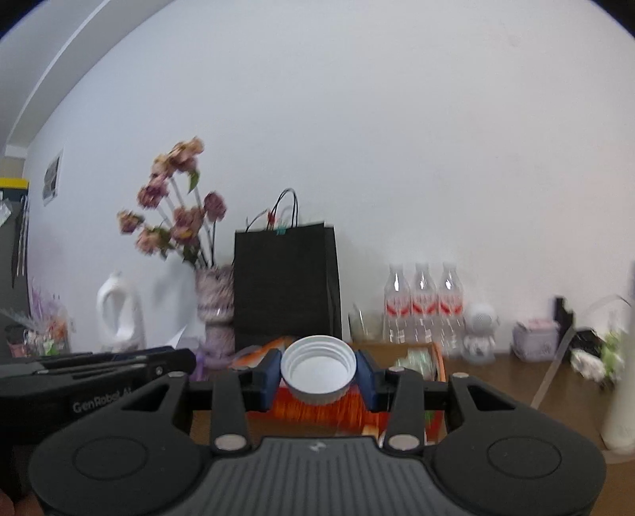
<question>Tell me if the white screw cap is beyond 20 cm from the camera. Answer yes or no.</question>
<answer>no</answer>
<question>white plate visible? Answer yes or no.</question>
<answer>no</answer>
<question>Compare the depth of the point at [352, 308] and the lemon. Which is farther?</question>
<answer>I don't see the lemon anywhere in the frame.</answer>
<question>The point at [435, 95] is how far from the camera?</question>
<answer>approx. 60.9 cm</answer>
